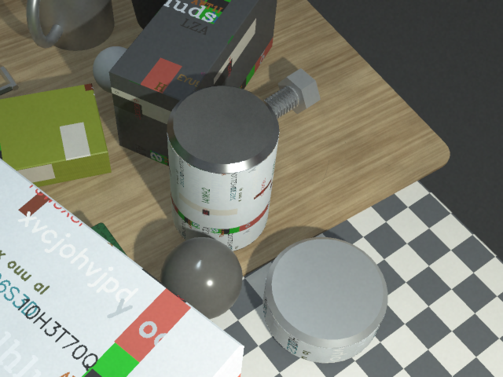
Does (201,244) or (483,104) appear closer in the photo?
(201,244)

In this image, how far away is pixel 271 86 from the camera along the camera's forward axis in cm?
66.2

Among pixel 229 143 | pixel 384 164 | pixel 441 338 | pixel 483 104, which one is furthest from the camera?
pixel 483 104

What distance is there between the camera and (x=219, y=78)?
1.903 feet

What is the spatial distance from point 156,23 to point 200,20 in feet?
0.110

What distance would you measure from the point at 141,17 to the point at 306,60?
153 millimetres

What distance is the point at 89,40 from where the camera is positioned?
2.191ft

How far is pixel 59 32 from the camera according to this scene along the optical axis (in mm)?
649

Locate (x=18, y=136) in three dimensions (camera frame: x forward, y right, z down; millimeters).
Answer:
(581, -180, -40)

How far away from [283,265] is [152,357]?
321mm

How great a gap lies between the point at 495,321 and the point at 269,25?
1.007 ft

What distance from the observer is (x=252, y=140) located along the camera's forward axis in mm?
487

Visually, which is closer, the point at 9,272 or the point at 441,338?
the point at 9,272

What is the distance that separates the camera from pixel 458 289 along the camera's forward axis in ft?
1.841

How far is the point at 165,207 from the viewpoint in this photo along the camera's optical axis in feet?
1.918

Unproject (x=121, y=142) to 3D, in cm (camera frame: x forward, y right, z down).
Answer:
(61.0, -10.5, -3.7)

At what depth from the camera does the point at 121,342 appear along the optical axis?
210mm
